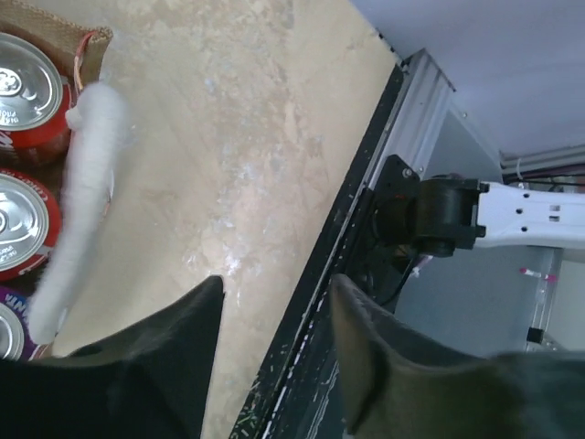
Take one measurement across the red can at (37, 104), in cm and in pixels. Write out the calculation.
Real size ≈ 7.4 cm
Opposite edges: (37, 48), (37, 165)
Size in pixels = 165 - 48 = 117 px
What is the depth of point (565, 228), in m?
0.333
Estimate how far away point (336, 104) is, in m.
0.480
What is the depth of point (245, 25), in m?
0.408
